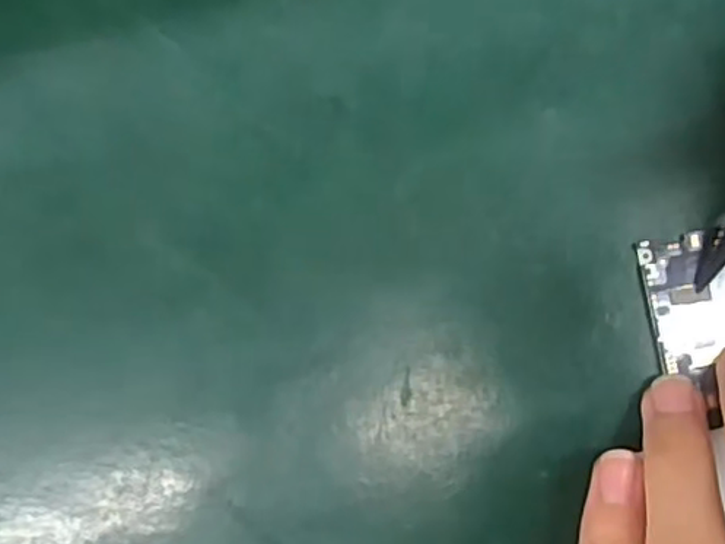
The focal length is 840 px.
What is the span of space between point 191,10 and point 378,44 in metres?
0.046

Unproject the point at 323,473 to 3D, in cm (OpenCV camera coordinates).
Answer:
(-0.8, 4.9, 20.6)

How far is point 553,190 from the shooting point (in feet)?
0.669

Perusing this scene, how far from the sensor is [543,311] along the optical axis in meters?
0.203

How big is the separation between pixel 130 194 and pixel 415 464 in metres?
0.096

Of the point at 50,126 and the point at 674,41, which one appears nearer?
the point at 674,41

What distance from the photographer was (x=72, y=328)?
0.732 ft

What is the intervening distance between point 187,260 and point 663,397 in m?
0.121

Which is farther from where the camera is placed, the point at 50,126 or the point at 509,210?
the point at 50,126

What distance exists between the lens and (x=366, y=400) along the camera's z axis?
0.208 meters

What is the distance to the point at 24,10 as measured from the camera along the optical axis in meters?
0.227

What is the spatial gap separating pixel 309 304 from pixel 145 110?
0.063m

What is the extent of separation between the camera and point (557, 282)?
202mm

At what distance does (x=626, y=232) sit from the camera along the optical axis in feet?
0.653

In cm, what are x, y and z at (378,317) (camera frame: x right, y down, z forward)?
(0.5, 1.1, 20.9)

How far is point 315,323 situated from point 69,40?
9.2 centimetres

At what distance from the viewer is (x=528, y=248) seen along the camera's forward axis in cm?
20.4

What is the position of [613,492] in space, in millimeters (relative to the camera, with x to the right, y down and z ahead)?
(55, 49, 177)

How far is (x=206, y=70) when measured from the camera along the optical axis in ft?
0.722

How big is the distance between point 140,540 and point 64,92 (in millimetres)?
111
